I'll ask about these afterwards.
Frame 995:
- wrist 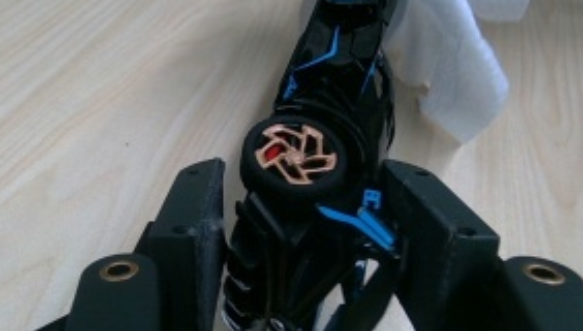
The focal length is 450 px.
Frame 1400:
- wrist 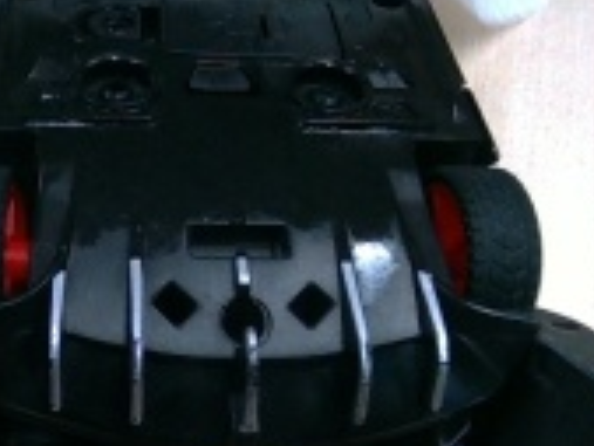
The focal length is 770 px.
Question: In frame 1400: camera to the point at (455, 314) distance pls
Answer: 79mm.

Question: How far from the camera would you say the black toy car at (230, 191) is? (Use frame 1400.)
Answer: 79mm.

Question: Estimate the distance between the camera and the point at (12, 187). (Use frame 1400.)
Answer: 80mm.

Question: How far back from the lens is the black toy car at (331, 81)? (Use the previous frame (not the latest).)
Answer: 99mm.

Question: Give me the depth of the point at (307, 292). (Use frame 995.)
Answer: 86mm.

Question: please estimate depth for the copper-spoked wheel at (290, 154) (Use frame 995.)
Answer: 80mm.

